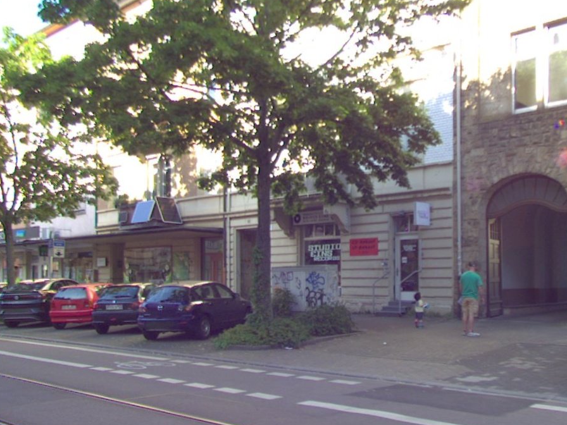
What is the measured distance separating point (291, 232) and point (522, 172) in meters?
8.99

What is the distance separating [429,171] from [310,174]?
13.8 feet

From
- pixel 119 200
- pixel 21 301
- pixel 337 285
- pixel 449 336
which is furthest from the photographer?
pixel 119 200

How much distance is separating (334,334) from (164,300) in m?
4.56

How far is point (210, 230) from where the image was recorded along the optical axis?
26.0 meters

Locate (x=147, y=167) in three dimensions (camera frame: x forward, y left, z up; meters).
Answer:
(30.97, 6.44, 2.03)

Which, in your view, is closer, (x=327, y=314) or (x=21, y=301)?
(x=327, y=314)

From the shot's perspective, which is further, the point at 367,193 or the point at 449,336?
the point at 367,193

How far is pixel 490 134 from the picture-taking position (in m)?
18.3

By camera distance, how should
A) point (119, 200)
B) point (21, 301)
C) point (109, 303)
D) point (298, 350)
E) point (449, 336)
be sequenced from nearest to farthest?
point (298, 350) → point (449, 336) → point (109, 303) → point (21, 301) → point (119, 200)

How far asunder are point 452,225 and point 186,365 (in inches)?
401

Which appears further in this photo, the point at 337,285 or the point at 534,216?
the point at 534,216

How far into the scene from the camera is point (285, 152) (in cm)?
1587

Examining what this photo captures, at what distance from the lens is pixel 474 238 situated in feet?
60.1

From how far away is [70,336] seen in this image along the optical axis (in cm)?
1934

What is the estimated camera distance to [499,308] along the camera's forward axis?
63.5ft

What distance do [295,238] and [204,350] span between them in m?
9.79

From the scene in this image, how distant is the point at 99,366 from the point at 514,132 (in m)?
12.6

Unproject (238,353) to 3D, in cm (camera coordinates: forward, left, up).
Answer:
(1328, 95, -292)

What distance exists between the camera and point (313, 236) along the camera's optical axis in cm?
2640

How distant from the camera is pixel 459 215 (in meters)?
18.6

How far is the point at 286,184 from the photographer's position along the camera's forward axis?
18.8m

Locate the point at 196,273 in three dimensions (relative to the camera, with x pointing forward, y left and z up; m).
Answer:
(27.77, 3.77, -2.63)
